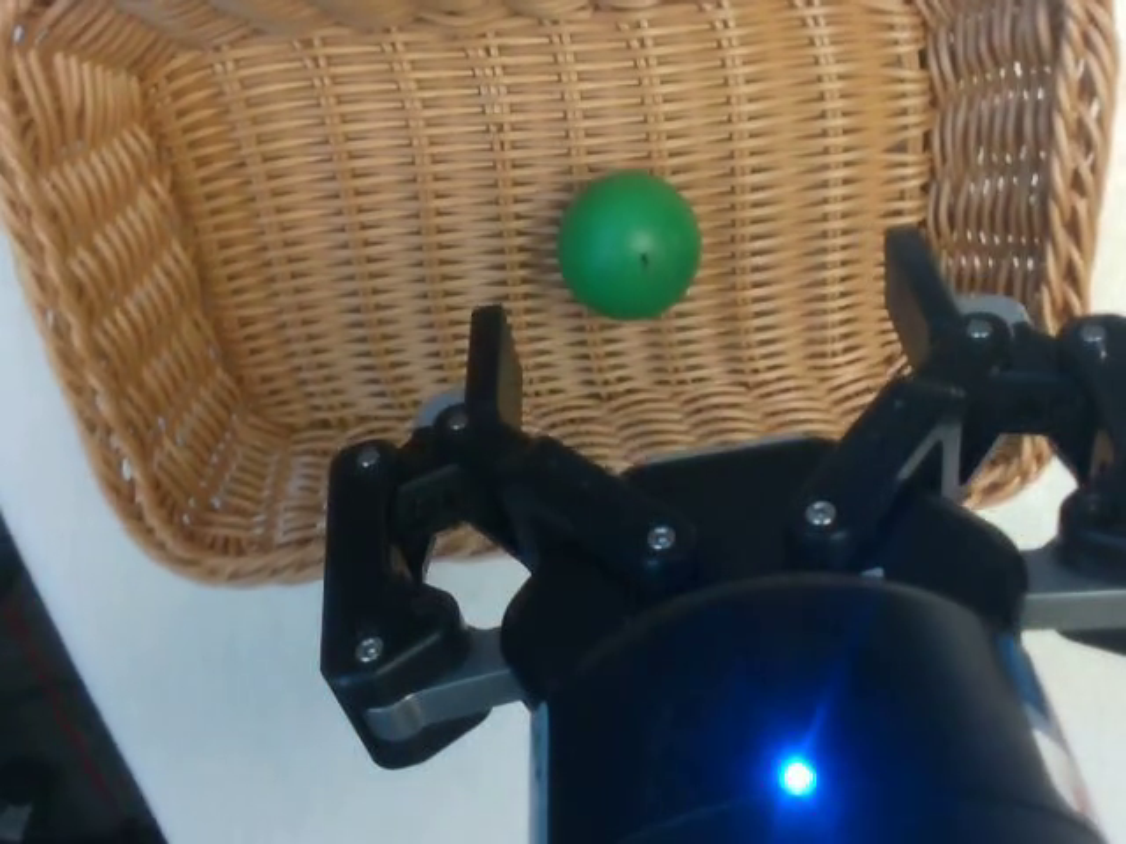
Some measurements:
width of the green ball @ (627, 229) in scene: 43mm
